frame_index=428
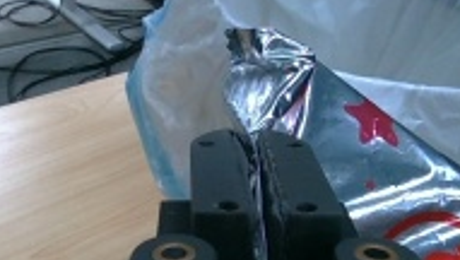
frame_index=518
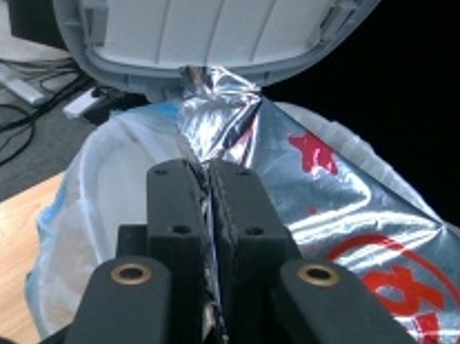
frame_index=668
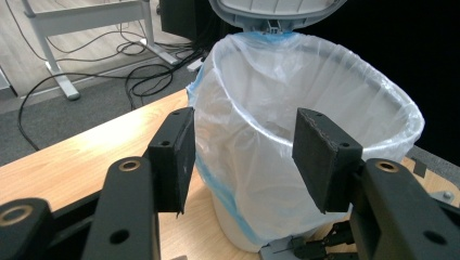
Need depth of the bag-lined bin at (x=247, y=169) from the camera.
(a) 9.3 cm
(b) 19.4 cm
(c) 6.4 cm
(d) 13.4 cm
(b)
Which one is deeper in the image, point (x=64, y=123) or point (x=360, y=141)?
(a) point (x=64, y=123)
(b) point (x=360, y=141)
(a)
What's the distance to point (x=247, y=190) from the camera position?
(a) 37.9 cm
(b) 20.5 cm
(b)
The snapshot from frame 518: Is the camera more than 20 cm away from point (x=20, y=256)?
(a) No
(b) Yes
(b)
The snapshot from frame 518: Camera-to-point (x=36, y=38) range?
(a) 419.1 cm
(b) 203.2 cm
(b)
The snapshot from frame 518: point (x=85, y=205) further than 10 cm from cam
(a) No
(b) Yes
(b)
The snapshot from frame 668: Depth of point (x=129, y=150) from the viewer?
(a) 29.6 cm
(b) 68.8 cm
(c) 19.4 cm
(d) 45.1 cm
(d)
